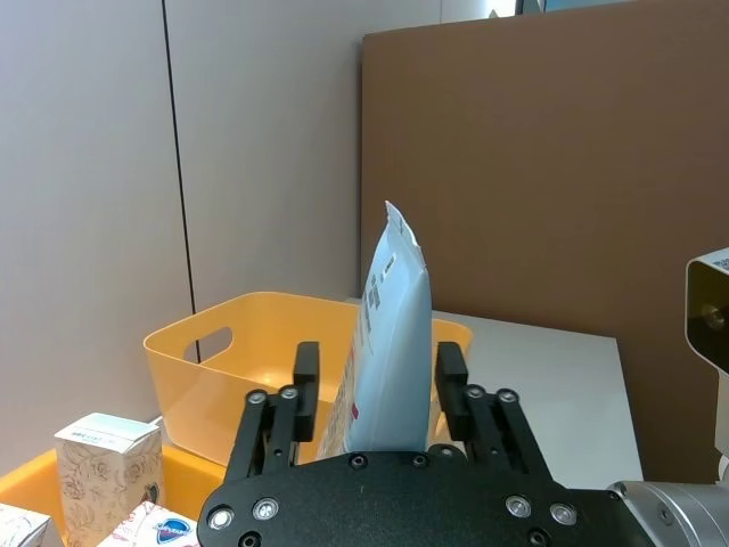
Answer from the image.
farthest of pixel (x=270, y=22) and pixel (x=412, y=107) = pixel (x=412, y=107)
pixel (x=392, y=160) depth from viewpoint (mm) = 846
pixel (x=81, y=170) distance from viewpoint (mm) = 404
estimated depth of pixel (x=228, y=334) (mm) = 611
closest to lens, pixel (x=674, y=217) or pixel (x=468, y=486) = pixel (x=468, y=486)
